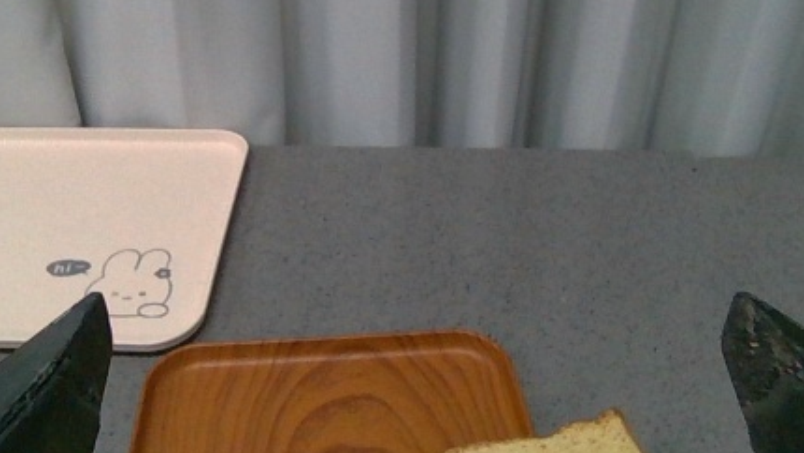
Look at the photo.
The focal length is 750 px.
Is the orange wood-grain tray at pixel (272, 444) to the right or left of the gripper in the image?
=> left
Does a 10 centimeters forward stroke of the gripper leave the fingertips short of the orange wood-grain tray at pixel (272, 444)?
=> yep
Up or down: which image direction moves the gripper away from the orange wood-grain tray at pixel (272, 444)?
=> up
